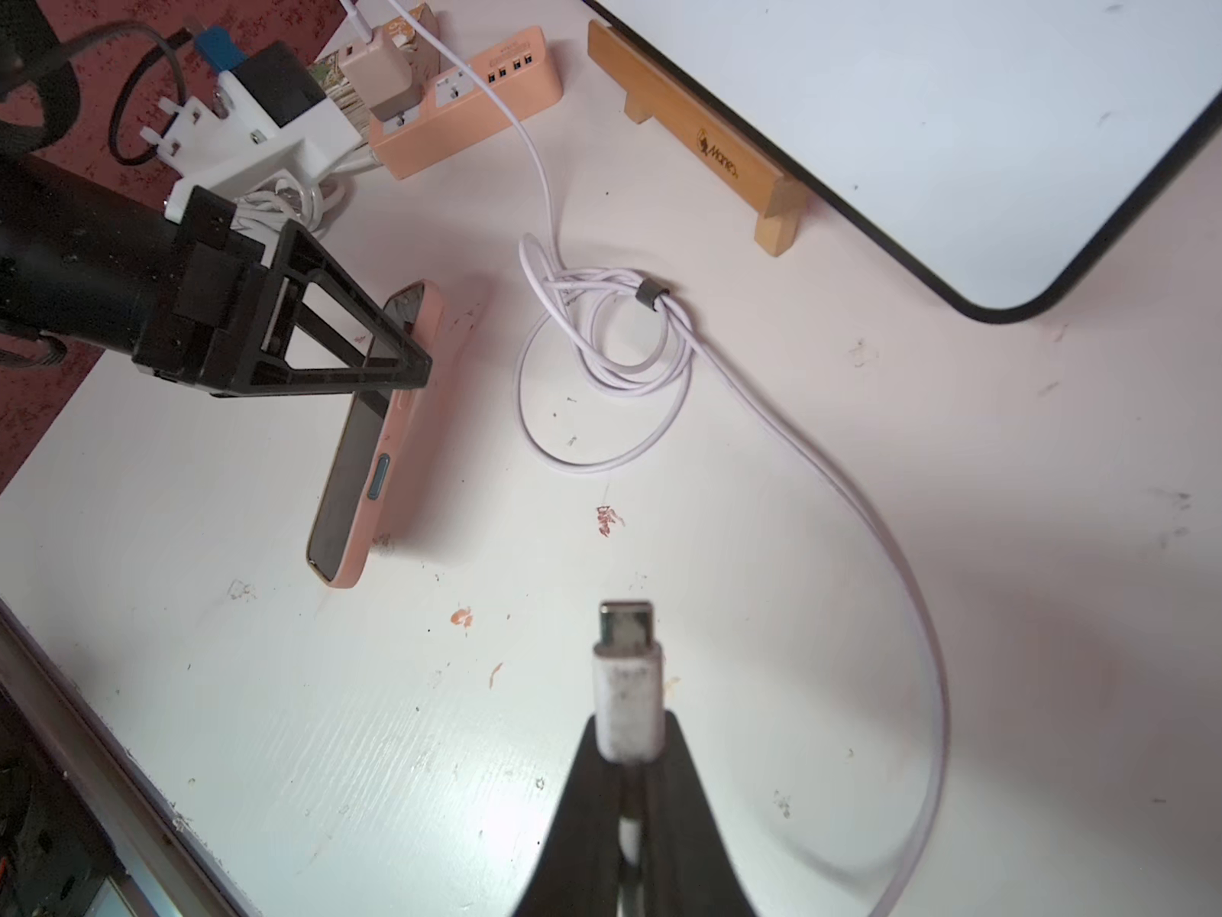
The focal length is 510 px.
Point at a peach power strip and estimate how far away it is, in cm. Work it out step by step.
Position in the image: (454, 119)
Edge pixels: (374, 151), (552, 60)
Size in the image = √((552 - 374)² + (151 - 60)²) = 200 px
True size ≈ 15.9 cm
Depth = focal length × true size / size in the image = 510 × 15.9 / 200 = 40.5 cm
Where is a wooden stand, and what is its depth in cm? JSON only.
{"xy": [657, 97], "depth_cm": 29.5}
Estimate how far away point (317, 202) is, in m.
0.426
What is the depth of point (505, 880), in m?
0.226
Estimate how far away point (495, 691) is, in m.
0.258
